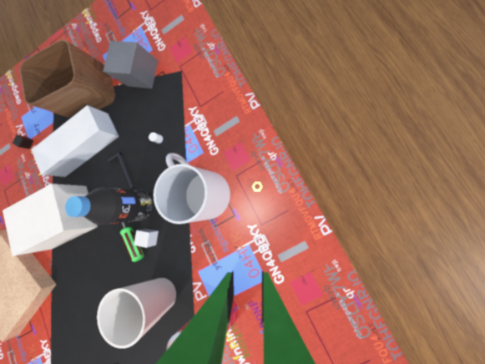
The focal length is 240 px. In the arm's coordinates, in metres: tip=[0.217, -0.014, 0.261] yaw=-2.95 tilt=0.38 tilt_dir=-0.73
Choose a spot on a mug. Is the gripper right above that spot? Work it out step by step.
Mug: pixel (189, 193)
Where the gripper would land: (294, 232)
Offset right in the image ≈ -0.200 m
Offset up in the image ≈ 0.068 m
Image right, in the arm's axes = (cos(yaw), sin(yaw)) = (cos(-2.95), sin(-2.95)) = (-0.982, -0.190)
Image up, in the arm's axes = (-sin(yaw), cos(yaw)) = (0.190, -0.982)
Move = offset right · image right + offset up · image up = -0.200 · (-0.982, -0.190) + 0.068 · (0.190, -0.982) = (0.209, -0.029) m
Target = tip + move = (0.217, -0.014) + (0.209, -0.029) = (0.426, -0.043) m
Length of the move = √(0.209² + (-0.029)²) = 0.211 m
Lined up (within 0.02 m)? 0.211 ≥ 0.02, so no
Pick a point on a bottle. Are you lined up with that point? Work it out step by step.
Bottle: pixel (112, 205)
Where the gripper would land: (294, 232)
Offset right in the image ≈ -0.272 m
Offset up in the image ≈ 0.046 m
Image right, in the arm's axes = (cos(yaw), sin(yaw)) = (cos(-2.95), sin(-2.95)) = (-0.982, -0.190)
Image up, in the arm's axes = (-sin(yaw), cos(yaw)) = (0.190, -0.982)
Move = offset right · image right + offset up · image up = -0.272 · (-0.982, -0.190) + 0.046 · (0.190, -0.982) = (0.276, 0.007) m
Target = tip + move = (0.217, -0.014) + (0.276, 0.007) = (0.493, -0.007) m
Length of the move = √(0.276² + 0.007²) = 0.276 m
Lined up (within 0.02 m)? 0.276 ≥ 0.02, so no
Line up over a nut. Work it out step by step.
Nut: pixel (255, 185)
Where the gripper would land: (294, 232)
Offset right in the image ≈ -0.069 m
Offset up in the image ≈ 0.080 m
Image right, in the arm's axes = (cos(yaw), sin(yaw)) = (cos(-2.95), sin(-2.95)) = (-0.982, -0.190)
Image up, in the arm's axes = (-sin(yaw), cos(yaw)) = (0.190, -0.982)
Move = offset right · image right + offset up · image up = -0.069 · (-0.982, -0.190) + 0.080 · (0.190, -0.982) = (0.083, -0.065) m
Target = tip + move = (0.217, -0.014) + (0.083, -0.065) = (0.300, -0.079) m
Length of the move = √(0.083² + (-0.065)²) = 0.105 m
Lined up before moving (within 0.02 m)? 0.105 ≥ 0.02, so no
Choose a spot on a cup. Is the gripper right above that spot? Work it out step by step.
Cup: pixel (127, 311)
Where the gripper would land: (294, 232)
Offset right in the image ≈ -0.281 m
Offset up in the image ≈ -0.136 m
Image right, in the arm's axes = (cos(yaw), sin(yaw)) = (cos(-2.95), sin(-2.95)) = (-0.982, -0.190)
Image up, in the arm's axes = (-sin(yaw), cos(yaw)) = (0.190, -0.982)
Move = offset right · image right + offset up · image up = -0.281 · (-0.982, -0.190) + (-0.136) · (0.190, -0.982) = (0.250, 0.187) m
Target = tip + move = (0.217, -0.014) + (0.250, 0.187) = (0.467, 0.173) m
Length of the move = √(0.250² + 0.187²) = 0.312 m
Lined up (within 0.02 m)? 0.312 ≥ 0.02, so no
